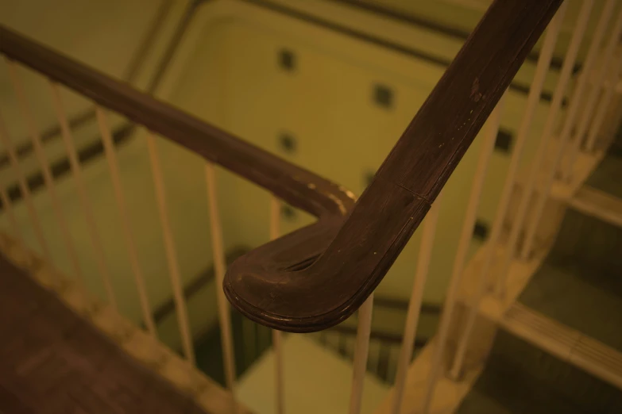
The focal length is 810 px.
How much distance separates the camera from the vertical metal rod @ (525, 135) (metres)?
About 1.91 m.
